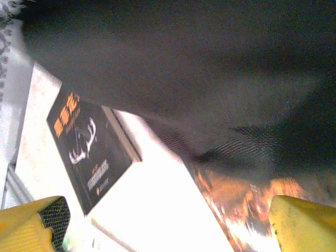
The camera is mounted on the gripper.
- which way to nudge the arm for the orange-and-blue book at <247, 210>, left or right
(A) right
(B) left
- A
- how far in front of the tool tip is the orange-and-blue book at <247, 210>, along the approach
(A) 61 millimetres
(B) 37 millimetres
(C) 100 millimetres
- A
